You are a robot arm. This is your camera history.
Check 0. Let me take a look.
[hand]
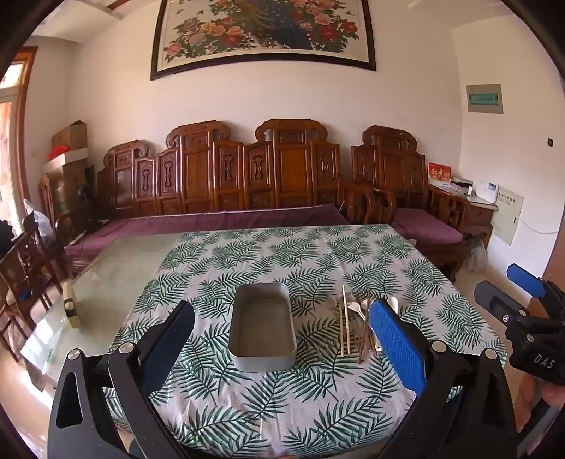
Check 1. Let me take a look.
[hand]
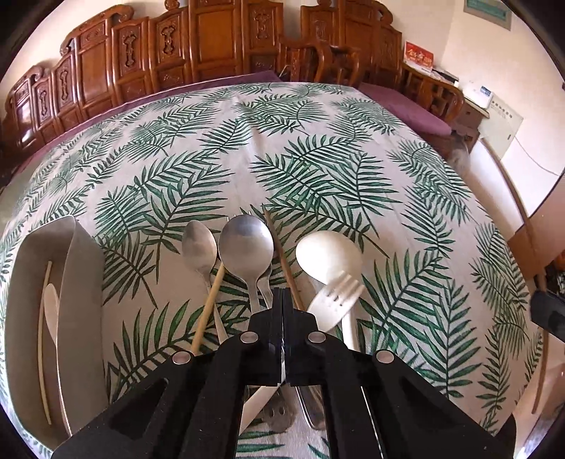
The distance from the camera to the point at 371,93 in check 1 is 0.8 m.
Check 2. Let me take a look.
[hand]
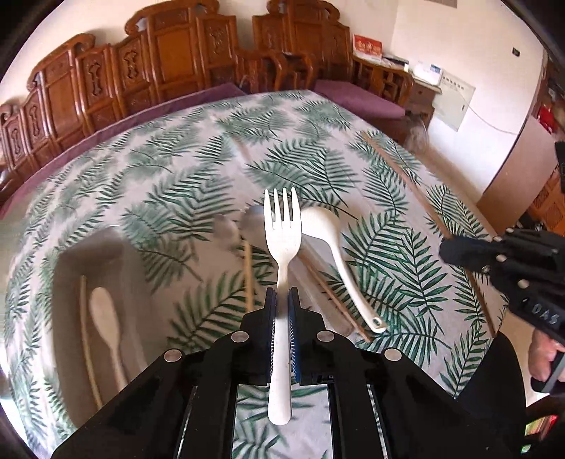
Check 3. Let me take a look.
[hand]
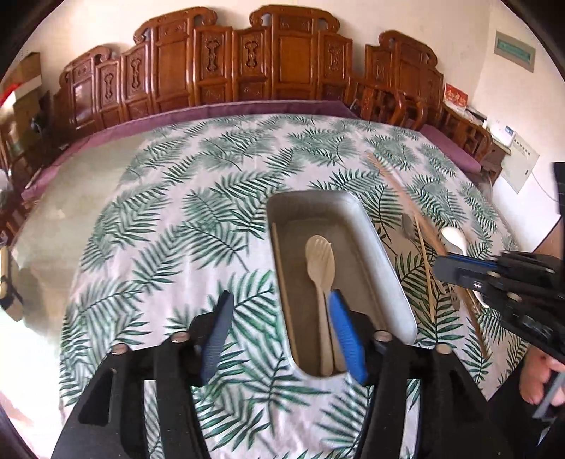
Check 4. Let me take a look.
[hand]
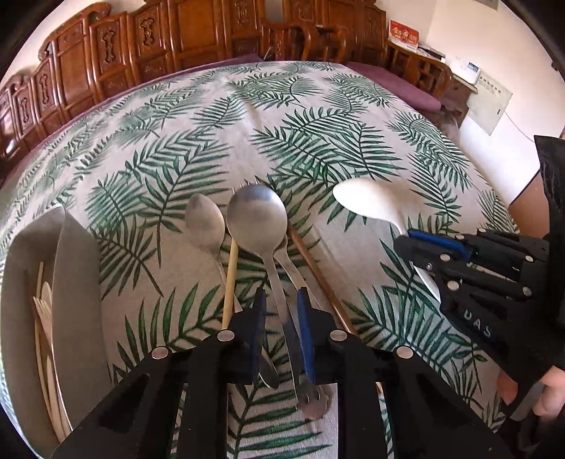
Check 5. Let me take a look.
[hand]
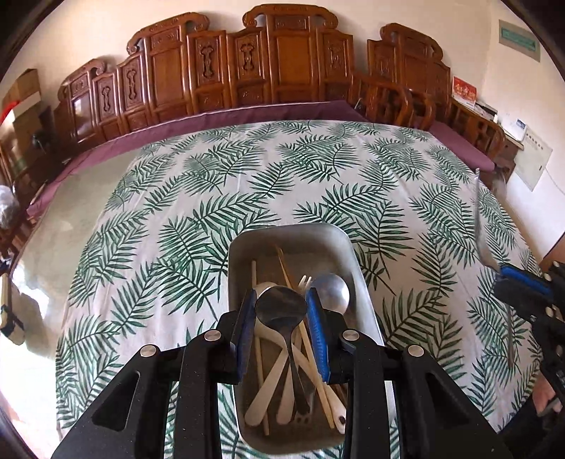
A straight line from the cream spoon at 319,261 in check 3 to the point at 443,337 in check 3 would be 0.2 m long.
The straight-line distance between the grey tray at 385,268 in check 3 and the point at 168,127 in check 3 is 0.7 m.
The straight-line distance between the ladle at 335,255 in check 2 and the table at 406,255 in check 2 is 0.1 m.
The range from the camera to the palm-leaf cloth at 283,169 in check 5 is 0.4 m.
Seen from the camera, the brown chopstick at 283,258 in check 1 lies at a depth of 0.2 m.
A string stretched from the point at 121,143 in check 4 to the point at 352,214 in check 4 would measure 0.3 m.
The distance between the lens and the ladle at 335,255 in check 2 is 0.2 m.
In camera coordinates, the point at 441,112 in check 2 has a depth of 1.1 m.
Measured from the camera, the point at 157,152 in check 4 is 0.2 m away.
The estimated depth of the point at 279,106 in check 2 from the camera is 0.5 m.
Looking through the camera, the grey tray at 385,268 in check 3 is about 0.2 m away.
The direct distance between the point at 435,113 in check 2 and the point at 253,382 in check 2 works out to 1.9 m.
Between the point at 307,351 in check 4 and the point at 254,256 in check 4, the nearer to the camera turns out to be the point at 307,351 in check 4.
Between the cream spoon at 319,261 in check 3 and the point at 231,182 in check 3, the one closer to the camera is the cream spoon at 319,261 in check 3.
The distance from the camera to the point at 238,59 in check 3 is 0.9 m.
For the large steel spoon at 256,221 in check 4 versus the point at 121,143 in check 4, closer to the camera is the large steel spoon at 256,221 in check 4.
